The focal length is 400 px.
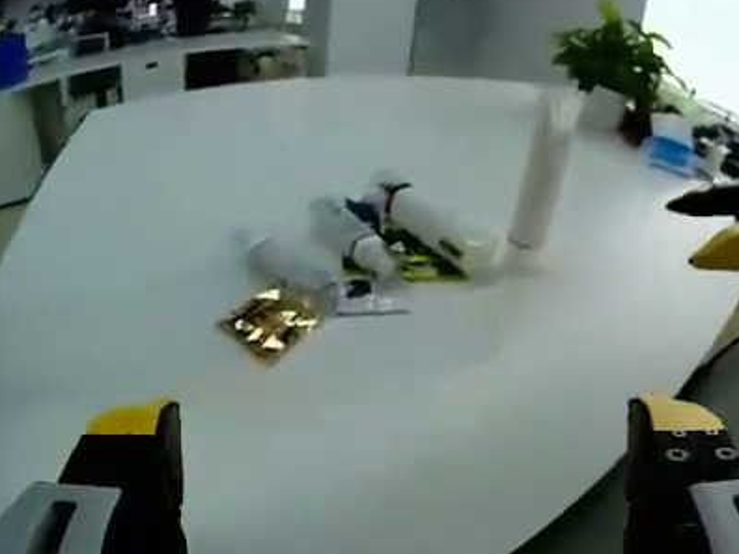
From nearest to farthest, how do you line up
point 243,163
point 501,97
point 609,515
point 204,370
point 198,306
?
point 609,515, point 204,370, point 198,306, point 243,163, point 501,97

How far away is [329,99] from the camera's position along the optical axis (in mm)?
883

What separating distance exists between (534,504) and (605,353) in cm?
16.0

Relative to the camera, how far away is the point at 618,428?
9.35 inches

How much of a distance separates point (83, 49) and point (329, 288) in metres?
3.55

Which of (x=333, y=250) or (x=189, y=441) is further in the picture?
(x=333, y=250)

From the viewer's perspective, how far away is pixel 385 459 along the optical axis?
22.8 cm

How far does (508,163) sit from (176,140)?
23.49 inches

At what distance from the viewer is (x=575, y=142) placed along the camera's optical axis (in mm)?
791

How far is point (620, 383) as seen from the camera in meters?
0.27

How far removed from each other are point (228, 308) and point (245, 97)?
29.50 inches

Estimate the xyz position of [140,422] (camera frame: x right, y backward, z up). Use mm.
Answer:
(-61, -88, -40)

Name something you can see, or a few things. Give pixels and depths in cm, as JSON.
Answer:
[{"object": "dark flat sachet", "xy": [405, 267], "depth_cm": 37.7}, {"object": "white bottle", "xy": [439, 226], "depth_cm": 37.9}, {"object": "gold foil packet", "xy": [273, 319], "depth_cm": 31.3}]

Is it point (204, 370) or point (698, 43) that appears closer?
point (204, 370)

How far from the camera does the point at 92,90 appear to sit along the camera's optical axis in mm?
2617

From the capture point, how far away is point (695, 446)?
6.8cm

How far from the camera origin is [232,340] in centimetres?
29.6

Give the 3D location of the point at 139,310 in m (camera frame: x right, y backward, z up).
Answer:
(-0.205, -0.308, -0.034)
